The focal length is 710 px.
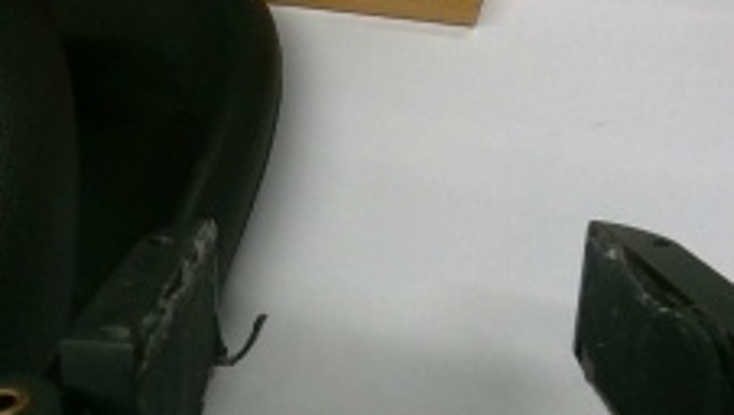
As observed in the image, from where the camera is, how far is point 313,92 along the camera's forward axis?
7.54 inches

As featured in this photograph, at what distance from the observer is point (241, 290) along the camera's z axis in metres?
0.156

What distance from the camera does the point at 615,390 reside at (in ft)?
0.296

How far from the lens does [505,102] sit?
0.602 ft

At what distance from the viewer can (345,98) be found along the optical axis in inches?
7.44

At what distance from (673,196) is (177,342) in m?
0.124

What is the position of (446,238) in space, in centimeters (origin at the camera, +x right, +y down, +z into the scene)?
(1.8, 0.7, 16.0)

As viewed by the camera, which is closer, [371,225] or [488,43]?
[371,225]

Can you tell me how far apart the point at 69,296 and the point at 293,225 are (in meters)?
0.074

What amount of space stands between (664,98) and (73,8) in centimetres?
16.0

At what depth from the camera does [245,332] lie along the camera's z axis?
0.149m

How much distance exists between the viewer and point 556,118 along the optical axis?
17.9 cm

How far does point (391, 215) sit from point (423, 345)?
0.034 metres

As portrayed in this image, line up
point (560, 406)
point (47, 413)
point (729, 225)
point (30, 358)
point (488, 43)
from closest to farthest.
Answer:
1. point (47, 413)
2. point (30, 358)
3. point (560, 406)
4. point (729, 225)
5. point (488, 43)

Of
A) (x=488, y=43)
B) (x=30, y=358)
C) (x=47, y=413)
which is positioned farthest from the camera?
(x=488, y=43)

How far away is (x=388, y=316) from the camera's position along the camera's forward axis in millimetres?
149

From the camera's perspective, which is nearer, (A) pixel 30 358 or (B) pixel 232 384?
(A) pixel 30 358

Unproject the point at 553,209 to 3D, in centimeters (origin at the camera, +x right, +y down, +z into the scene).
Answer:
(4.2, 0.0, 16.2)

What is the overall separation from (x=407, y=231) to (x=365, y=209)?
12mm

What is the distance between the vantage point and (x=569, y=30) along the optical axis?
0.198 m

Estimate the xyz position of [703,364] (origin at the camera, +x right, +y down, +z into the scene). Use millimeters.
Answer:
(34, 16, 72)
